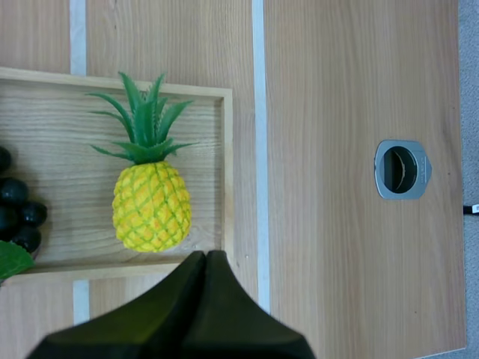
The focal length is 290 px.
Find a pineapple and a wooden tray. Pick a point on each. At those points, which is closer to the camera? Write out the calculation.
Pineapple: pixel (152, 207), depth: about 19.8 cm
Wooden tray: pixel (49, 130), depth: about 23.3 cm
Comparison: 19.8 < 23.3
Closer to the camera: pineapple
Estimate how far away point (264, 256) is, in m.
0.293
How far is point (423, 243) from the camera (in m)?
0.348
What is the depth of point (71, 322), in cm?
24.4
